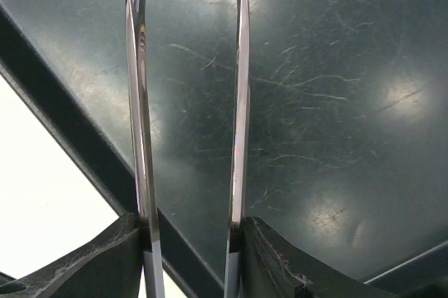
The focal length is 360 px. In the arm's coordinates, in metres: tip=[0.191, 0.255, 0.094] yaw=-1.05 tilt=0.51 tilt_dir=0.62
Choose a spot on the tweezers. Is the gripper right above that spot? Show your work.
Tweezers: at (155, 294)
Spot straight below the gripper: (199, 156)
Gap right in the image ≈ -0.011 m
Gap up in the image ≈ -0.017 m
Image right, in the arm's axes = (cos(yaw), sin(yaw)) = (cos(-1.05), sin(-1.05)) = (0.498, -0.867)
Image up, in the arm's axes = (-sin(yaw), cos(yaw)) = (0.867, 0.498)
Move = gap right × image right + gap up × image up = -0.011 × (0.498, -0.867) + (-0.017) × (0.867, 0.498) = (-0.020, 0.001) m
Goal = tip + move = (0.191, 0.255) + (-0.020, 0.001) = (0.171, 0.256) m
Distance to move = √((-0.020)² + 0.001²) = 0.02002 m
Lined up (within 0.02 m)? 0.02002 ≥ 0.02, so no
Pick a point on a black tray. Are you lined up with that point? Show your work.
Black tray: at (399, 172)
Spot straight below the gripper: (199, 156)
Gap right in the image ≈ 0.130 m
Gap up in the image ≈ -0.009 m
Image right, in the arm's axes = (cos(yaw), sin(yaw)) = (cos(-1.05), sin(-1.05)) = (0.498, -0.867)
Image up, in the arm's axes = (-sin(yaw), cos(yaw)) = (0.867, 0.498)
Move = gap right × image right + gap up × image up = 0.130 × (0.498, -0.867) + (-0.009) × (0.867, 0.498) = (0.057, -0.117) m
Goal = tip + move = (0.191, 0.255) + (0.057, -0.117) = (0.248, 0.138) m
Distance to move = √(0.057² + (-0.117)²) = 0.130 m
Lined up (within 0.02 m)? 0.130 ≥ 0.02, so no
